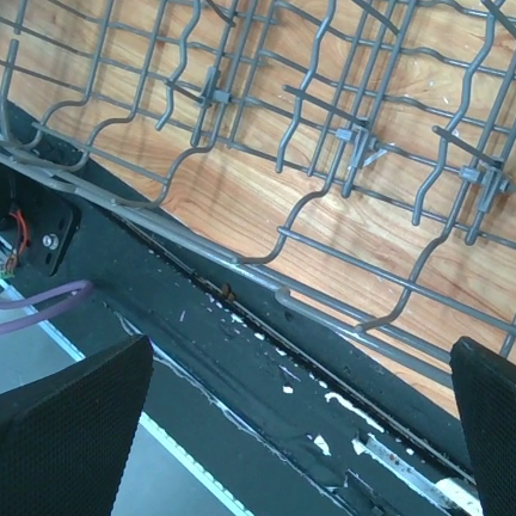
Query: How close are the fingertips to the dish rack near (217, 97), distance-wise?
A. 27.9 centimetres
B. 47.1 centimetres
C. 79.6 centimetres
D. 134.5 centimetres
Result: A.
